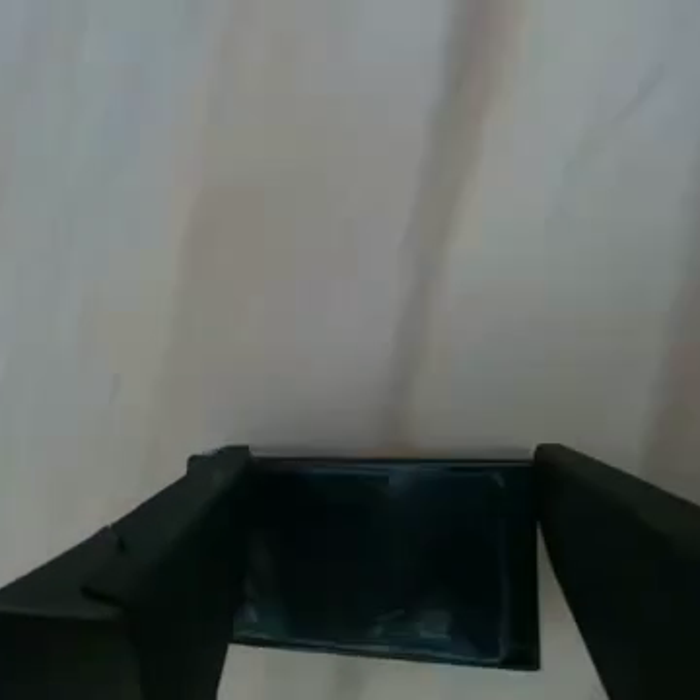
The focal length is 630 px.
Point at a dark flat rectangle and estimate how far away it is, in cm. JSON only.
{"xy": [374, 564], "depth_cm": 10.7}
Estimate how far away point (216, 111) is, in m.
0.129
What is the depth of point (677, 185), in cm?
10.8
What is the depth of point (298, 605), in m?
0.110
